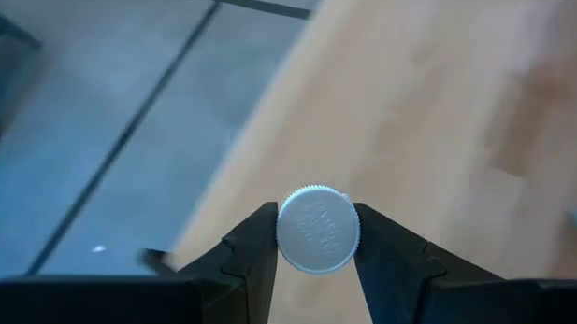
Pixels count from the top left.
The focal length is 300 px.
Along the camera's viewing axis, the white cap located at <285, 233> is 0.09 m out.
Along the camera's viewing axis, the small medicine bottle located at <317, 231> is 0.09 m out.
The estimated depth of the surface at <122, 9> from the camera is 2.13 m.
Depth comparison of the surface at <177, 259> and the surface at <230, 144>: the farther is the surface at <230, 144>.
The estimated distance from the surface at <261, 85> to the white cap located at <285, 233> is 1.52 m.
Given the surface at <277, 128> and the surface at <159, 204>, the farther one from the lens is the surface at <159, 204>.
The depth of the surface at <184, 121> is 1.60 m.
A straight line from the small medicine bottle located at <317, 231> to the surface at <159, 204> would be 1.51 m long.
